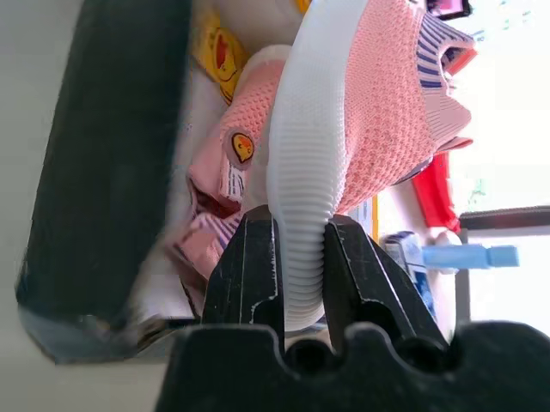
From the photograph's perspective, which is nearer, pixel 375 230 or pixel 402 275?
pixel 402 275

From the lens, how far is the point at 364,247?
0.247 ft

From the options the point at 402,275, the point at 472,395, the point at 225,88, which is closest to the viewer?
the point at 472,395

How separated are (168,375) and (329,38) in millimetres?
98

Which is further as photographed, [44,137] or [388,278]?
[44,137]

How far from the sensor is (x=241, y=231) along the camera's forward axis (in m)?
0.081

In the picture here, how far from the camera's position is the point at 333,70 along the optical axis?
3.87 inches

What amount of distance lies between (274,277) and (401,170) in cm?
8.9

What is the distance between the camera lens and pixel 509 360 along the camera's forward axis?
0.052 m

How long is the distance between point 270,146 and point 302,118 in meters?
0.012

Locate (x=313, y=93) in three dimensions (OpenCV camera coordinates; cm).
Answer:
(1.2, -3.2, 9.5)

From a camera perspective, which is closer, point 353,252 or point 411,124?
point 353,252

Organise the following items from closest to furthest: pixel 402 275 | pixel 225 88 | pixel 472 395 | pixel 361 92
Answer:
pixel 472 395
pixel 402 275
pixel 361 92
pixel 225 88

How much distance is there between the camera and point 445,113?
0.141m

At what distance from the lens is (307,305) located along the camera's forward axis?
0.285 feet

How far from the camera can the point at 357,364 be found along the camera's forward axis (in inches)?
2.10

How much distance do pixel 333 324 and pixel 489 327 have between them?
3.1cm

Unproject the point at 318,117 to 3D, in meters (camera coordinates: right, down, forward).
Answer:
(0.013, -0.024, 0.092)

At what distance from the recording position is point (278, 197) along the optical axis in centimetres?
8.7

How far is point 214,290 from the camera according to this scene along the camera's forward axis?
0.064 meters

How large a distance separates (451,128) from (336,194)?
8.3 centimetres

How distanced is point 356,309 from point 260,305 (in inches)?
0.70

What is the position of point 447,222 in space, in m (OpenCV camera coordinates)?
(0.243, 0.023, 0.464)
